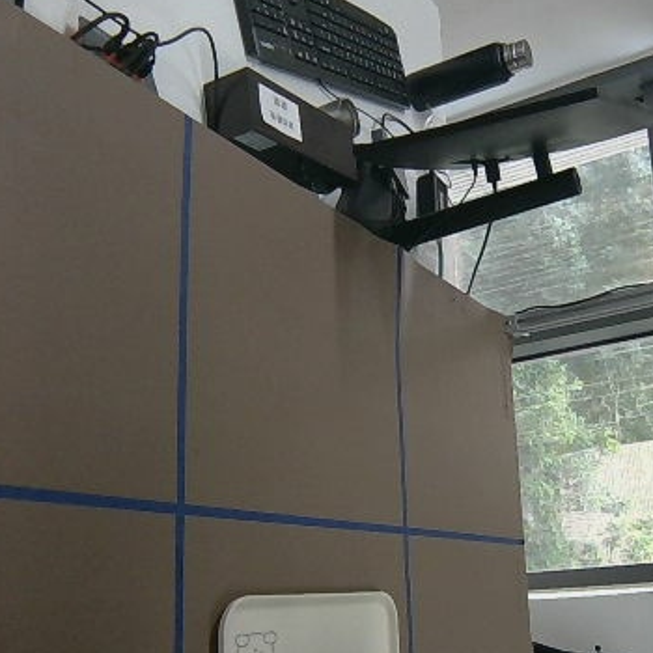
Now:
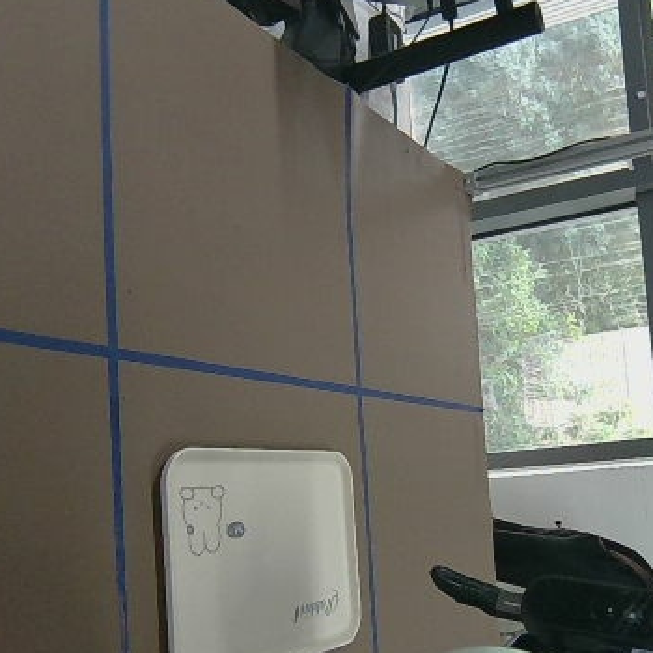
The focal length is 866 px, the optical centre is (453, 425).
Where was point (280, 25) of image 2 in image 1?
[337, 192]
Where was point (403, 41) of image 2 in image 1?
[450, 201]
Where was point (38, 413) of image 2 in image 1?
[111, 570]
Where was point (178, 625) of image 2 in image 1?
out of view
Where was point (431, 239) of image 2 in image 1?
[474, 380]
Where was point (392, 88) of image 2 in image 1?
[438, 241]
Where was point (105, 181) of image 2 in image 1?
[180, 351]
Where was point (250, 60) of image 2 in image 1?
[312, 230]
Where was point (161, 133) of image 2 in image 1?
[231, 303]
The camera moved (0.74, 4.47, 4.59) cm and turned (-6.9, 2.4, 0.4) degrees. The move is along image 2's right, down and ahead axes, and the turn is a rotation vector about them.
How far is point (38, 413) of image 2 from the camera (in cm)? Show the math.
Same point in image 1: (111, 570)
Lens distortion: small
With the camera's turn undone = (111, 570) rotated by (6.9, -2.4, -0.4) degrees = (74, 468)
Parallax in y = 468 - 413 = 55 px
Pixels from centre = 468 - 425 = 43 px
Depth = (focal length * move down - pixels from centre * move ahead) / parallax = (866 * 4.47 - 43 * 4.59) / 55 = (3871.02 - 197.37) / 55 = 3673.65 / 55 = 66.8 cm
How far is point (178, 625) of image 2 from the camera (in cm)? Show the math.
Same point in image 1: out of view, so can't triangulate
Estimated depth ~ 76.6 cm
